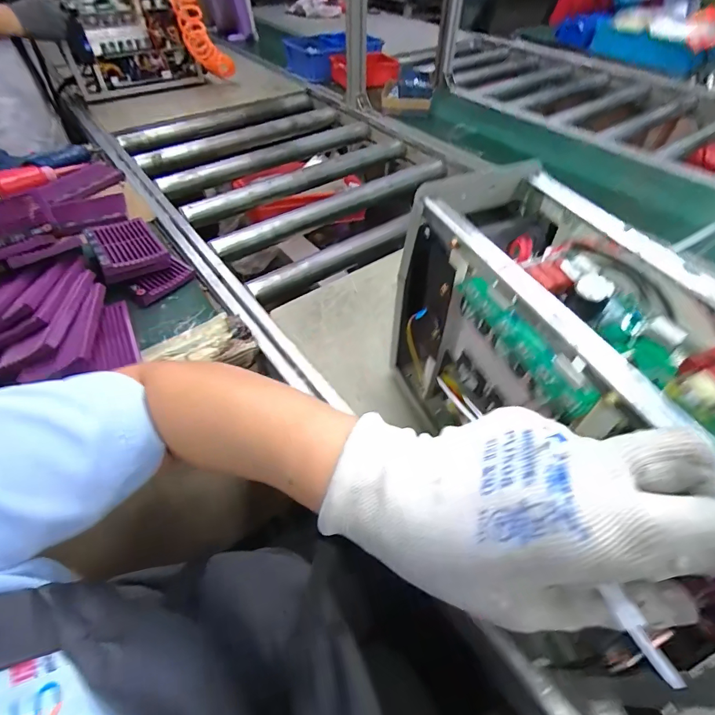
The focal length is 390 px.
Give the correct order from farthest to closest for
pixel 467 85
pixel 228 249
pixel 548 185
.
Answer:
pixel 467 85 → pixel 228 249 → pixel 548 185

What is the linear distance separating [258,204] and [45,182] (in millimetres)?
382

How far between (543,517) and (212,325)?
493mm

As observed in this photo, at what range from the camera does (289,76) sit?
1.27 metres

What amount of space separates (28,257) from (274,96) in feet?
3.32

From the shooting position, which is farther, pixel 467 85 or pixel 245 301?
pixel 467 85

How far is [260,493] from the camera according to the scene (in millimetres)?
656

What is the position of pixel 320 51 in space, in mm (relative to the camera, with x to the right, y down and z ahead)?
(-124, -1031, 1333)

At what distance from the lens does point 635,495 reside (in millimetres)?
130

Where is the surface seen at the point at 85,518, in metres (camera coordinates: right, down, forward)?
(-0.155, 0.092, 0.226)

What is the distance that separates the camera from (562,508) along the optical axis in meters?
0.13

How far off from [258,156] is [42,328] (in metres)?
0.69

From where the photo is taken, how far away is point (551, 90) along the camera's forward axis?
1.37m

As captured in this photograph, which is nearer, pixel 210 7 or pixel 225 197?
pixel 225 197

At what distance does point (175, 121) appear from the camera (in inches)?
41.46

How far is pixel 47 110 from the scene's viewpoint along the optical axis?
1.01 m

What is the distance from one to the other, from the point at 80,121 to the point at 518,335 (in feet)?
4.28

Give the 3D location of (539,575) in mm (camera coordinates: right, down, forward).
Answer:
(59, 70, 127)

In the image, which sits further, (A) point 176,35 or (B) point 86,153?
(A) point 176,35

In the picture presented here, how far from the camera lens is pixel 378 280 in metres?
0.65

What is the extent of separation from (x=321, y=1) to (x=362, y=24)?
1.22 m

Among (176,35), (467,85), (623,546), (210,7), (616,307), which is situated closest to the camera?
(623,546)

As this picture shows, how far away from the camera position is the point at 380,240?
740mm
